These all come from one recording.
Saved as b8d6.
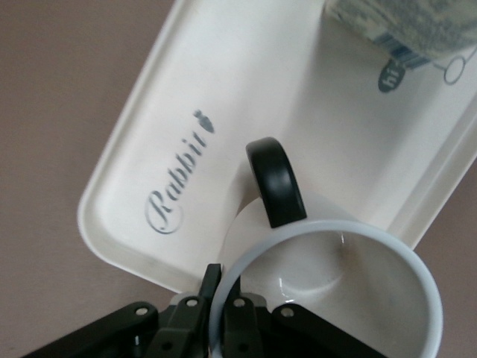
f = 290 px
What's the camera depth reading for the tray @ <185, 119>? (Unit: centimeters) Roughly 18.7 cm
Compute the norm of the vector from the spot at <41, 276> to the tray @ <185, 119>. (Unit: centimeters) Roughly 15.1 cm
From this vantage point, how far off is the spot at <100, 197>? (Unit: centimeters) Roughly 19.0 cm
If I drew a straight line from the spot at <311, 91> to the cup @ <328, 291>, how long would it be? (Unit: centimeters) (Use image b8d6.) Roughly 13.6 cm
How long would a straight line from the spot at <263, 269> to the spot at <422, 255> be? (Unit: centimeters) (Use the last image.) Roughly 13.1 cm
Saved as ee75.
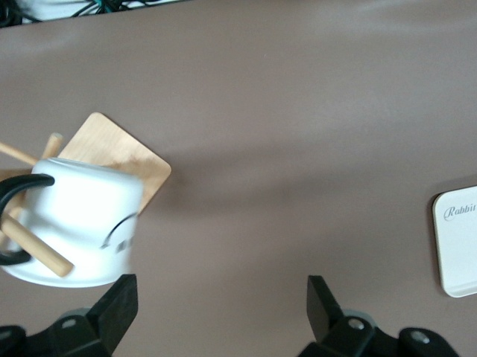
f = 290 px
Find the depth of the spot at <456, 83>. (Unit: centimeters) Roughly 57.0 cm
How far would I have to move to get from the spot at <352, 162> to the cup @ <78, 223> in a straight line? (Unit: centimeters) Roughly 47.8 cm
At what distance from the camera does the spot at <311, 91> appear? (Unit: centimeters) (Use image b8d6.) Roughly 19.1 cm
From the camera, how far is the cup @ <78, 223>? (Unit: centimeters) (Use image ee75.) Roughly 21.8 cm
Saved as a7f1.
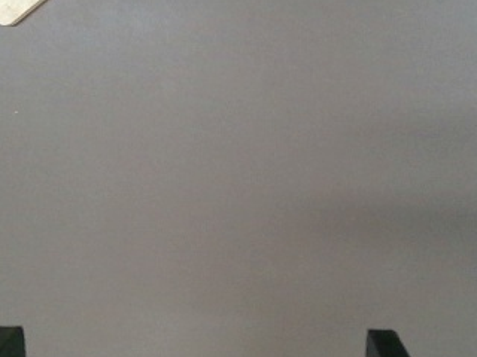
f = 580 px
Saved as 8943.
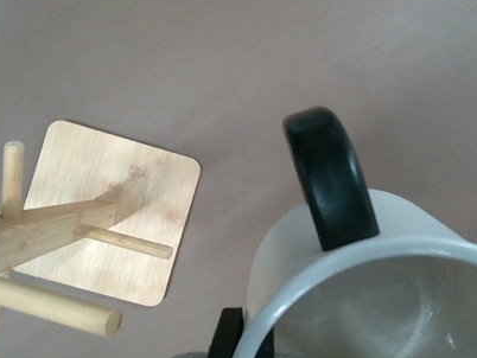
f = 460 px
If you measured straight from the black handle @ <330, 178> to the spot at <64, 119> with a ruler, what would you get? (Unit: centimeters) Roughly 43.4 cm
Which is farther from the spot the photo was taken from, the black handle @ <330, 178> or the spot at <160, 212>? The spot at <160, 212>
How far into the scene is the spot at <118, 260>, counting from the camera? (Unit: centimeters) Roughly 48.7 cm
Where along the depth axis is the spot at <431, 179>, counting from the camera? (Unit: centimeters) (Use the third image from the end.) Roughly 57.5 cm
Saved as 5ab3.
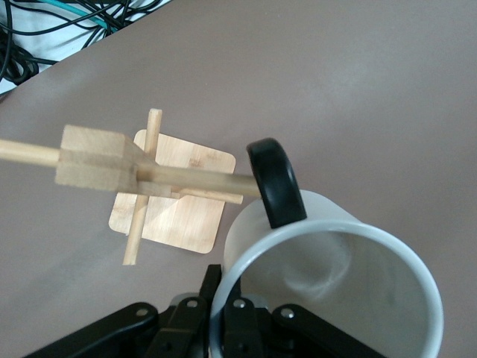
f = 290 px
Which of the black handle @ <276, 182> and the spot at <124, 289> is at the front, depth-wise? The black handle @ <276, 182>
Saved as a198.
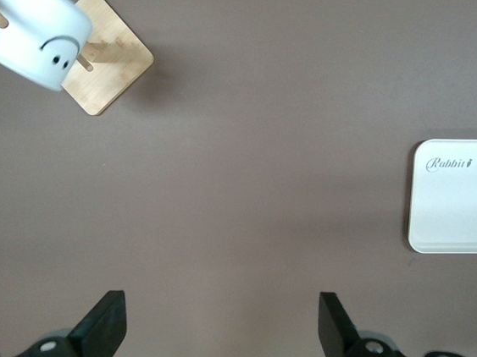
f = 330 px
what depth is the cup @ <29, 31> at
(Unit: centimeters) Roughly 32.2 cm
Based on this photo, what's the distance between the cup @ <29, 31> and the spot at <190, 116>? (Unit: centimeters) Roughly 31.3 cm
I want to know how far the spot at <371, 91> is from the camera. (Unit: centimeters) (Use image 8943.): Roughly 50.1 cm
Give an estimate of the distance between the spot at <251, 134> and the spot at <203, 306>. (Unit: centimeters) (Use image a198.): Roughly 35.4 cm
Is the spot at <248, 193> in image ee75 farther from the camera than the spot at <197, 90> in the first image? Yes
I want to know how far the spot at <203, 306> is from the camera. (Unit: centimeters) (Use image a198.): Roughly 65.3 cm
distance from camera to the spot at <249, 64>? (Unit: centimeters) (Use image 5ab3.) Roughly 48.5 cm
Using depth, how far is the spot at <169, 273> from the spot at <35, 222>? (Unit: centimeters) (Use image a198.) Roughly 28.0 cm
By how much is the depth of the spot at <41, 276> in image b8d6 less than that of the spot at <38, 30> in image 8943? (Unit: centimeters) 29.3 cm
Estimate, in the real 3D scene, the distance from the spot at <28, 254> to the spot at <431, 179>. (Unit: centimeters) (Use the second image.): Roughly 65.3 cm
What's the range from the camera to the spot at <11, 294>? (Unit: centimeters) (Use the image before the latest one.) Roughly 41.7 cm
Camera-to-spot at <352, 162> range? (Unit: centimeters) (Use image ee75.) Roughly 55.0 cm
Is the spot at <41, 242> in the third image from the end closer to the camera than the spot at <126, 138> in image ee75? Yes
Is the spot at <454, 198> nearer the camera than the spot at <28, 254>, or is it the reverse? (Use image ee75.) The spot at <28, 254>
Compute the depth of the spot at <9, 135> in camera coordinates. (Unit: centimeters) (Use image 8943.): Roughly 49.4 cm
